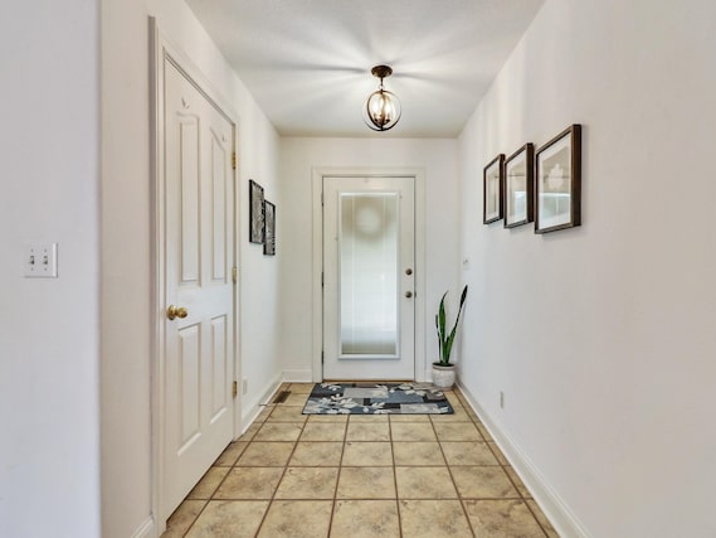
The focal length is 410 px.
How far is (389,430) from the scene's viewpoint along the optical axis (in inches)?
110

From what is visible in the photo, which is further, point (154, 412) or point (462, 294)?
point (462, 294)

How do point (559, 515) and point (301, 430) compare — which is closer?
point (559, 515)

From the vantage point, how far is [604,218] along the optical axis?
139 centimetres

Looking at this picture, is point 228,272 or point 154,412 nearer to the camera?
point 154,412

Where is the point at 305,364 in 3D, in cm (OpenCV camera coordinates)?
(-50, 92, 398)

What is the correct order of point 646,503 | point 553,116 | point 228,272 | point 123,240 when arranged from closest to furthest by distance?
point 646,503 < point 123,240 < point 553,116 < point 228,272

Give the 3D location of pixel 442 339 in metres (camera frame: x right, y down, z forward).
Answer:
(0.77, 0.64, 3.74)

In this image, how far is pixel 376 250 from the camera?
157 inches

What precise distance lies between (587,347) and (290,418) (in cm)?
218

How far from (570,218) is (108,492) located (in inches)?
75.3

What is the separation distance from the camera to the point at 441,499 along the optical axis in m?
1.95

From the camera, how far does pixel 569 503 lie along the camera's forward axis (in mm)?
1614

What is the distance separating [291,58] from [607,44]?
1729mm

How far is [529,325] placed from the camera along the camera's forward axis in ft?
6.88

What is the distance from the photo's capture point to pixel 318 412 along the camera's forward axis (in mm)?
3145

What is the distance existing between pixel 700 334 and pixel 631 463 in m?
0.50

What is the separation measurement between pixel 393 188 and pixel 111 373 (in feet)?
9.90

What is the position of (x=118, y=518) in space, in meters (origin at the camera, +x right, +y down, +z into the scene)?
(-0.82, 0.86, 1.45)

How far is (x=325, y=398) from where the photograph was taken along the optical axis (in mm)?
3469

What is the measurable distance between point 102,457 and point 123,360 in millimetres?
310

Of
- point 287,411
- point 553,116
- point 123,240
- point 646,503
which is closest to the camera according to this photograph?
point 646,503

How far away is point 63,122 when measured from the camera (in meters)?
1.34
